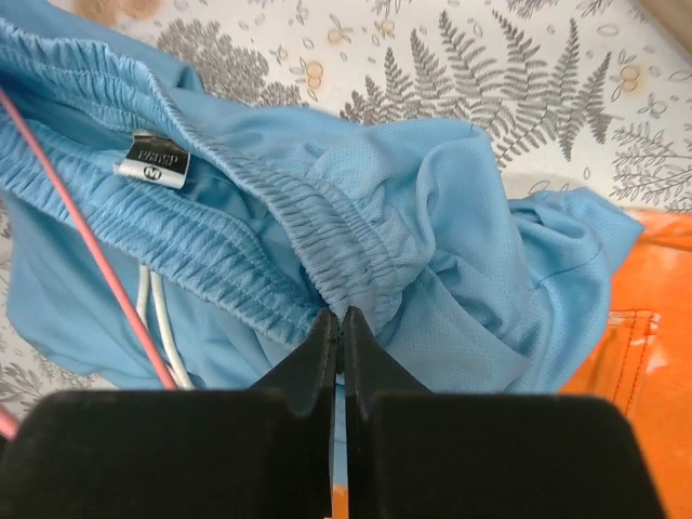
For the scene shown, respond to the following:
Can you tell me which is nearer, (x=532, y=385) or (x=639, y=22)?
(x=532, y=385)

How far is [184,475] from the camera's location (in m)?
0.030

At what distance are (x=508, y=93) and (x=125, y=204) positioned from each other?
8.37 inches

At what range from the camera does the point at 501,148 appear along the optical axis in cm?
24.8

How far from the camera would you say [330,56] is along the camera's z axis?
0.268 metres

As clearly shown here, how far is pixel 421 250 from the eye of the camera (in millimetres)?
171

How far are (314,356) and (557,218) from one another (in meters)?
0.142

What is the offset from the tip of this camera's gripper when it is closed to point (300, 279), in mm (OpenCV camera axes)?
(-17, -13, 24)

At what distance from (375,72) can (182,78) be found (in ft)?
0.399

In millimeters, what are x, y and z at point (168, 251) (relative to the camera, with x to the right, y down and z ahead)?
(-72, -5, 170)

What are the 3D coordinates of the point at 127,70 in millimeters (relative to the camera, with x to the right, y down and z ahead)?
(-96, -85, 184)

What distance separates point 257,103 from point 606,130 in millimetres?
211

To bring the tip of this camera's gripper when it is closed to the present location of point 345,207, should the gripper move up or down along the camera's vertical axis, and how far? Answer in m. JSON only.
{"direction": "up", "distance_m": 0.042}

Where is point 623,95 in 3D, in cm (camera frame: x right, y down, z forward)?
(15.3, -9.3, 23.1)

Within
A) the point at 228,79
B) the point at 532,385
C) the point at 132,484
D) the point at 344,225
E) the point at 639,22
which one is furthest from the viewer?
the point at 228,79

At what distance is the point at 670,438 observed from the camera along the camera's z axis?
20.7 centimetres

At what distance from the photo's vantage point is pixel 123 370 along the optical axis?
294mm

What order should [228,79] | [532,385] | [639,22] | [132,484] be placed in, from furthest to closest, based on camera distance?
[228,79], [639,22], [532,385], [132,484]

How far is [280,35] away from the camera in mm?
275

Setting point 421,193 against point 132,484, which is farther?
point 421,193

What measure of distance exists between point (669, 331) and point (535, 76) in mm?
153

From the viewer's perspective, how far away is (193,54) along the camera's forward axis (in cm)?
29.0

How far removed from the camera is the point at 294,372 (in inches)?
3.49

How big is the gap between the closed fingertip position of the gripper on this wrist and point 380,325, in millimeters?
22

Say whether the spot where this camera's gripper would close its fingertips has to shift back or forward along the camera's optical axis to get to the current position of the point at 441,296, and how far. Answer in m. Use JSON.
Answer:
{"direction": "forward", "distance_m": 0.021}

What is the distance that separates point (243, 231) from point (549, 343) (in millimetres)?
142

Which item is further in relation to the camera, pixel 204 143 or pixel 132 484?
pixel 204 143
